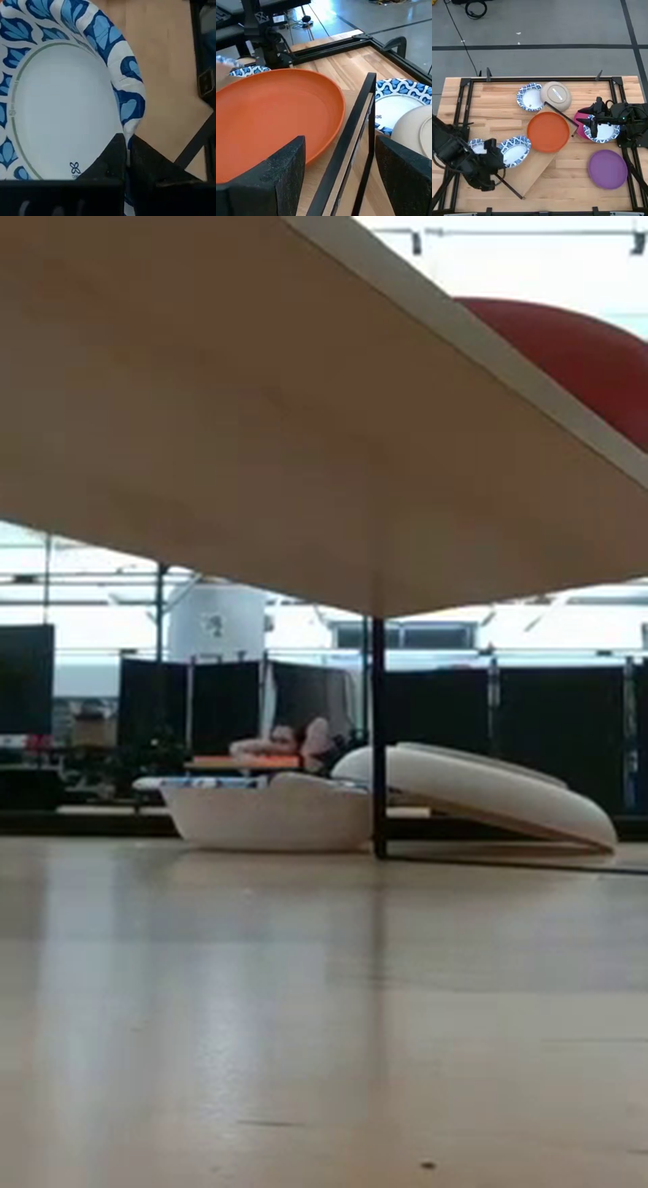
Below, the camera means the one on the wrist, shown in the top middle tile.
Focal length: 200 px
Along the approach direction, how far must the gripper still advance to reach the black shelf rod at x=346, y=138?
6.3 centimeters
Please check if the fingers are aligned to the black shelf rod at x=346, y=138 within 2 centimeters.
Nope
